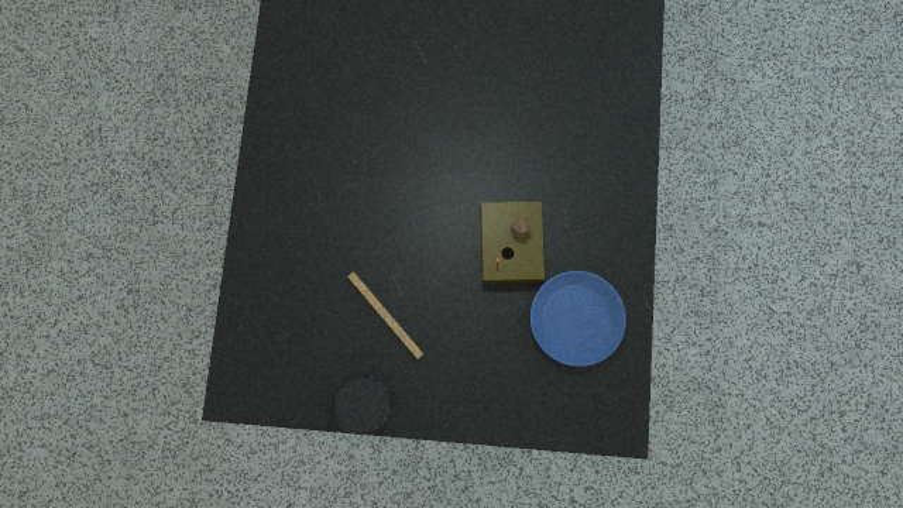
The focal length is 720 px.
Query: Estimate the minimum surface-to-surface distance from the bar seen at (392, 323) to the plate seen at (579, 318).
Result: 17.0 cm.
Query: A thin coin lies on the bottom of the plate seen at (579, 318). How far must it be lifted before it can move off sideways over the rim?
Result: 1.4 cm.
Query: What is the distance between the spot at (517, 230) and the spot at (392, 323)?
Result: 23.9 cm.
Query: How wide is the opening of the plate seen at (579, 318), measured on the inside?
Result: 14.0 cm.
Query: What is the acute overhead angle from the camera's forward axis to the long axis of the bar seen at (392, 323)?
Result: 40°.
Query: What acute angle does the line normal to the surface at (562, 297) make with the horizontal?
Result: 89°.
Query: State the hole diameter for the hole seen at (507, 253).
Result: 2.0 cm.
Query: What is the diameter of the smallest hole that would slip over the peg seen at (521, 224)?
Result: 2.6 cm.
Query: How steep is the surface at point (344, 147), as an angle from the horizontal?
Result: 0°.
